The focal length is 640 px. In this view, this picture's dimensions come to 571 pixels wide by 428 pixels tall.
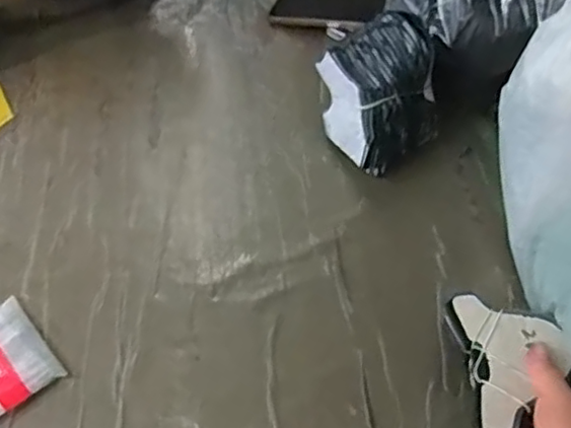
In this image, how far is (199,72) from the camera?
0.874 metres

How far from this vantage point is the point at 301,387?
597 mm

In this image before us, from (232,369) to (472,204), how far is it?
0.322 metres

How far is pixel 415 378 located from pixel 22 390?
373mm

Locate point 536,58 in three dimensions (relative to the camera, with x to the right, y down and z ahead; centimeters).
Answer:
(20.1, -12.4, 51.6)

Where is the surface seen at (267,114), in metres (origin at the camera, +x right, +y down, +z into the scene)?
(-0.023, -0.126, 0.827)

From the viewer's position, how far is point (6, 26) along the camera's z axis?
96.0 centimetres

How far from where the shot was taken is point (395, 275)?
2.202ft

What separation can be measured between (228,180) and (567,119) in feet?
1.279

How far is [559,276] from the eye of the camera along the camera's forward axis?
48.2cm

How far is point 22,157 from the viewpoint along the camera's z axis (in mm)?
798

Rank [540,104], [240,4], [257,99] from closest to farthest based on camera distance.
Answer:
[540,104] < [257,99] < [240,4]

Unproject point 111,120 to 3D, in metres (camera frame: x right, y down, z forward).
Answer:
(-0.221, -0.117, 0.825)

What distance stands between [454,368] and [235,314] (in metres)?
0.226

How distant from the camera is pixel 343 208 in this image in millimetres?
728

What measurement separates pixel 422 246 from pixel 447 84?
7.66 inches

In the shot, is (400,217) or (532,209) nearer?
(532,209)

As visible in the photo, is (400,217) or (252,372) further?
(400,217)

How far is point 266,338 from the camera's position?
0.634 m

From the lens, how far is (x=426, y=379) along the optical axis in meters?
0.595

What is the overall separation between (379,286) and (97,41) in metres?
0.543

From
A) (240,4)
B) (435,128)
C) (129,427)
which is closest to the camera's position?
(129,427)

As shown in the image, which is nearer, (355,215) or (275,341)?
(275,341)
